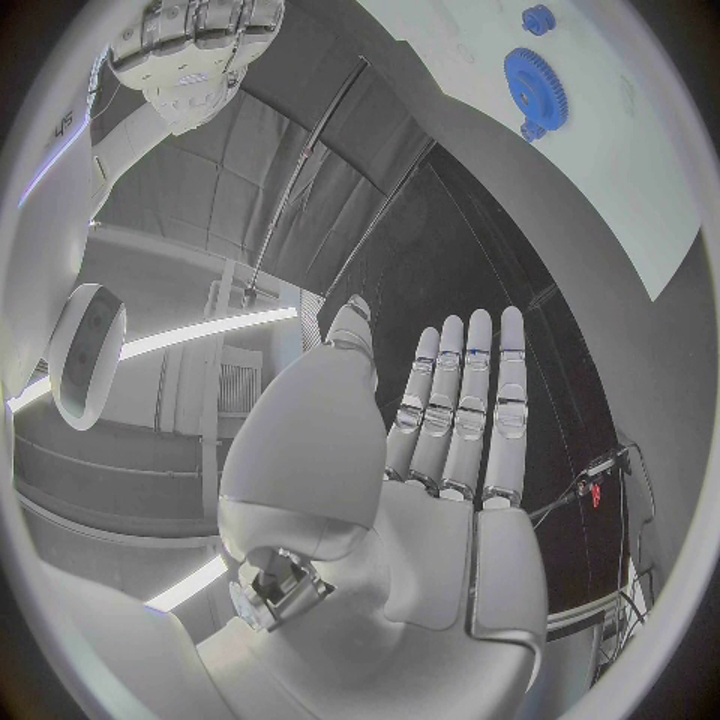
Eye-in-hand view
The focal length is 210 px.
Question: Camera-to-spot at (420, 168) range? I need it in m.
Answer: 0.764 m

Question: Camera-to-spot at (531, 338) range? I need it in m.
Answer: 0.502 m

Question: Camera-to-spot at (212, 206) range? I need it in m.
Answer: 0.822 m

Question: Camera-to-spot at (452, 159) range? I need it in m.
Answer: 0.645 m

Question: Camera-to-spot at (239, 390) range? I need it in m.
Answer: 1.689 m

Question: Camera-to-spot at (225, 314) range? I need it in m.
Answer: 1.910 m

Question: Tell me the distance between the camera and the spot at (458, 305). I need it in m.
Answer: 0.661 m

